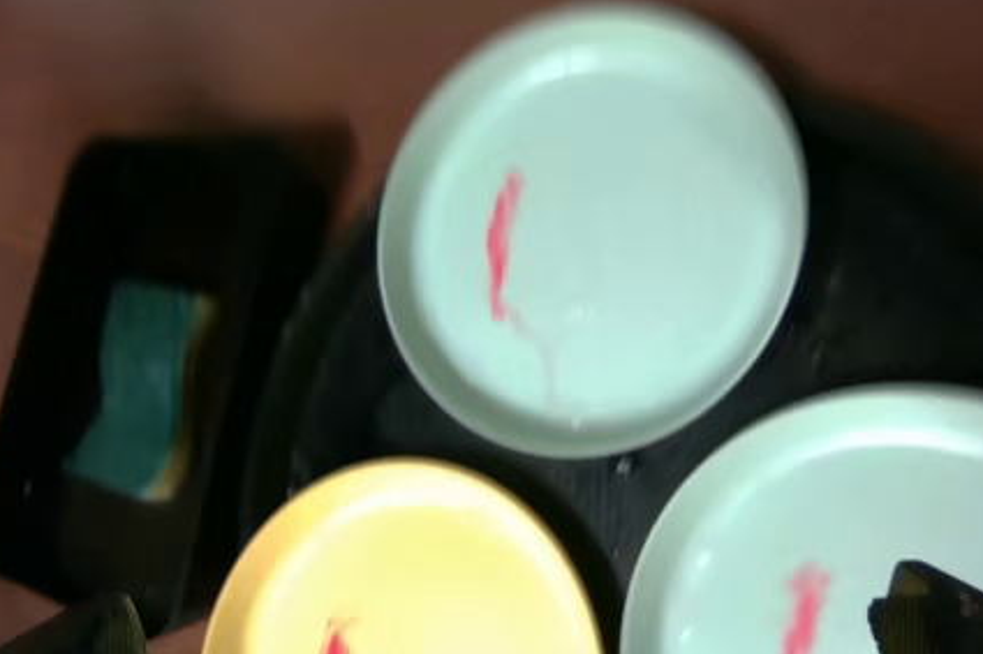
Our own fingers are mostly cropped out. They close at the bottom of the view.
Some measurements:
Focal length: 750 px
**Please check if the fingers are aligned to the back mint plate at (590, 229) within 0.019 metres.**
No.

**Relative to the gripper, how far over to the left or right is the yellow plate at (408, 632)?**
Left by 0.038 metres.

**Would the back mint plate at (590, 229) remain out ahead of the end effector after it moves 0.1 metres forward?**
Yes.

**After going 0.4 metres forward, am I still short of the yellow plate at (408, 632)?**
No.

